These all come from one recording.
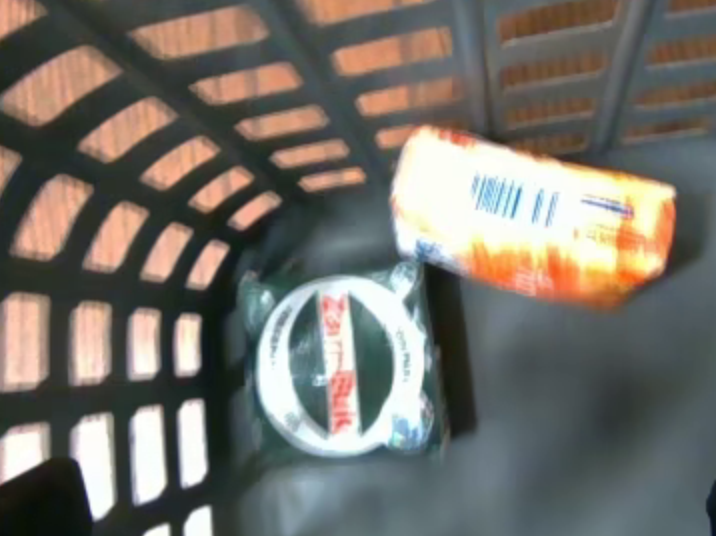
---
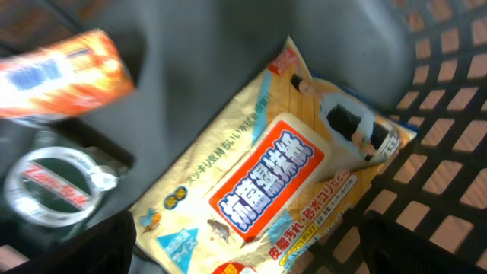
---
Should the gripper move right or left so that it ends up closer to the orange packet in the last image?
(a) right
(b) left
(b)
